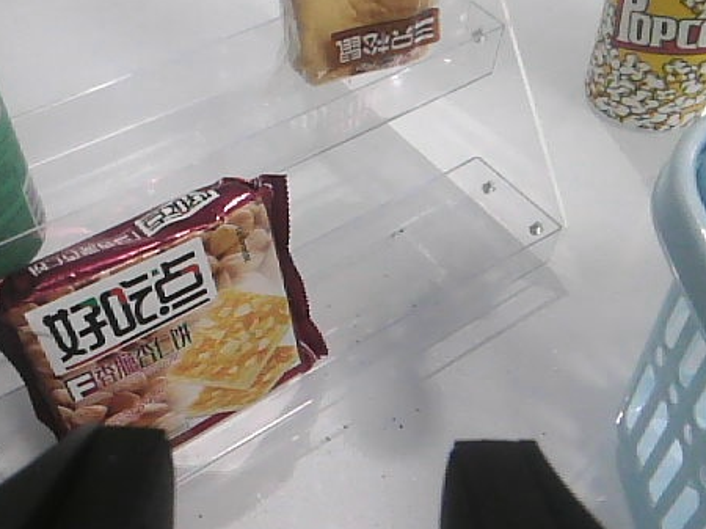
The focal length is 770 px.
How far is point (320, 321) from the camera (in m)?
0.47
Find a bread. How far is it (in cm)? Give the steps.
Location: (358, 21)
Edges: (285, 26), (437, 7)
Size in pixels = √((437 − 285)² + (26 − 7)²) = 153 px
Physical size ≈ 8.2 cm
Distance from the camera = focal length × physical size / size in pixels = 770 × 8.2 / 153 = 41.3 cm
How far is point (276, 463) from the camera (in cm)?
41.0
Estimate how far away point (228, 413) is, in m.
0.40
